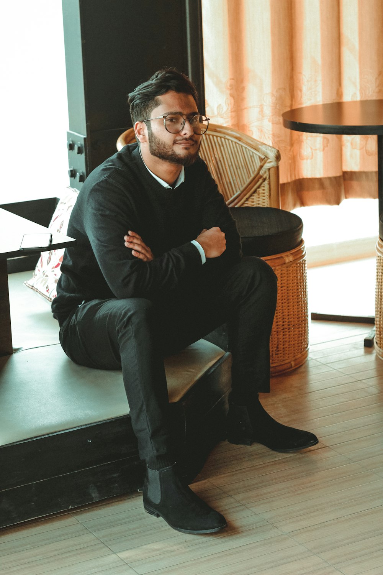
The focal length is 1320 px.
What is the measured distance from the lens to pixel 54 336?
14.0 feet

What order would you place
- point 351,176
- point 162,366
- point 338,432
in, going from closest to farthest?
point 162,366
point 338,432
point 351,176

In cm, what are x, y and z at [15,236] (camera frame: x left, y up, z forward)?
(47, 14, 354)

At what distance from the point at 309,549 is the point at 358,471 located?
62 centimetres

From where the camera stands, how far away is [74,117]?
5303 millimetres

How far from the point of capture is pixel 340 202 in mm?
6799

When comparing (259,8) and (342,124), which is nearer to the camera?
(342,124)

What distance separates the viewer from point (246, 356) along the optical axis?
3.86m

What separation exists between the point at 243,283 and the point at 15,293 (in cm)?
139

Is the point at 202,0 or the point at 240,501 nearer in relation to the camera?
the point at 240,501

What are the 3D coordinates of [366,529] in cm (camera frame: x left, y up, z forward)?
(-43, -59, 321)

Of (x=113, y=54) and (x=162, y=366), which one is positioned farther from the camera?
(x=113, y=54)

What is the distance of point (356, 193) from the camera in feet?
22.5

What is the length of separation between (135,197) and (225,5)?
2432 mm

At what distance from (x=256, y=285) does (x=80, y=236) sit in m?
0.53

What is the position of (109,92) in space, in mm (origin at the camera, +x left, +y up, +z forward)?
(324, 769, 5190)

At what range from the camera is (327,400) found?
14.7ft

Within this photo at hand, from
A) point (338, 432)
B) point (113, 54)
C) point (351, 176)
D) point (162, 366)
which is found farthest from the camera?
point (351, 176)

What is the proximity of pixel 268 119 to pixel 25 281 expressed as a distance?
1748 mm

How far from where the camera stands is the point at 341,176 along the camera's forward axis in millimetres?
6764

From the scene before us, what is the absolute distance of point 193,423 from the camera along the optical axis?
3.70m

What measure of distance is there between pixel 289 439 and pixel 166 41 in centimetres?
209

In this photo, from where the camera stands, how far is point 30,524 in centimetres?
338
